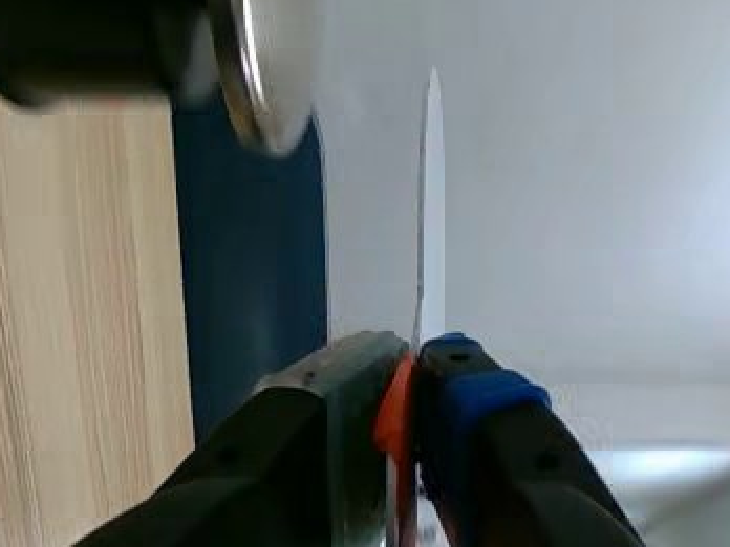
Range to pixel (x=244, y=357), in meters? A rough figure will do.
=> 0.60
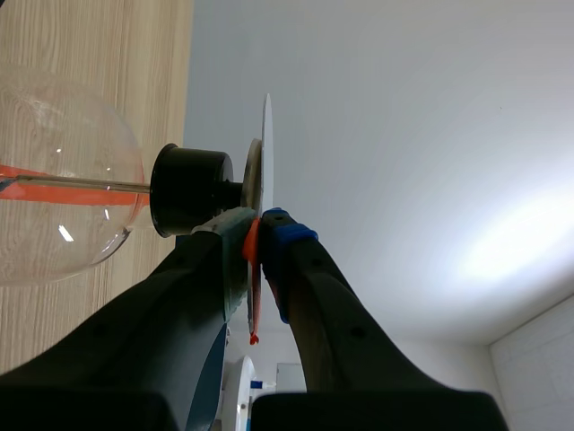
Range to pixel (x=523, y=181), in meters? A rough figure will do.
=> 1.32
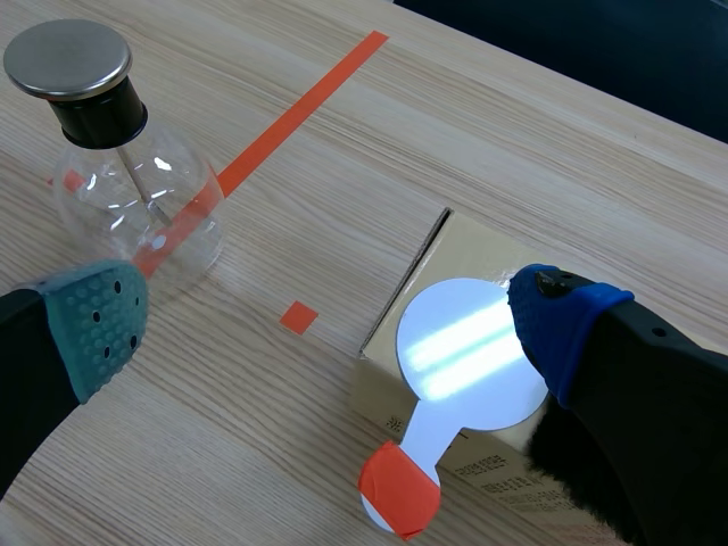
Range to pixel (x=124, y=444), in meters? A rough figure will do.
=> 0.26
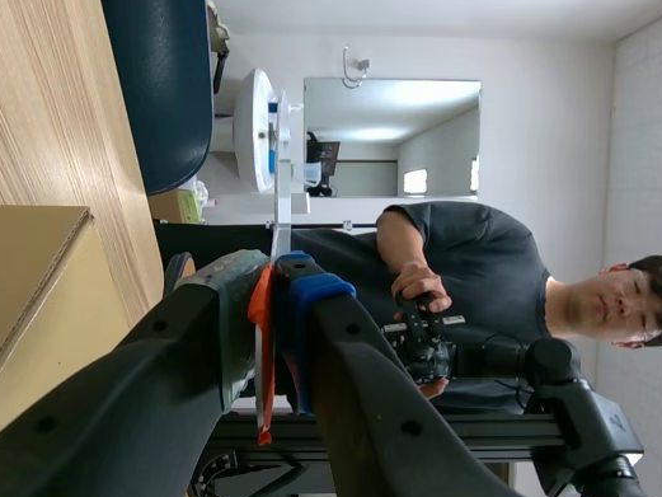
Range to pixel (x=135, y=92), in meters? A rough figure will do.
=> 0.51
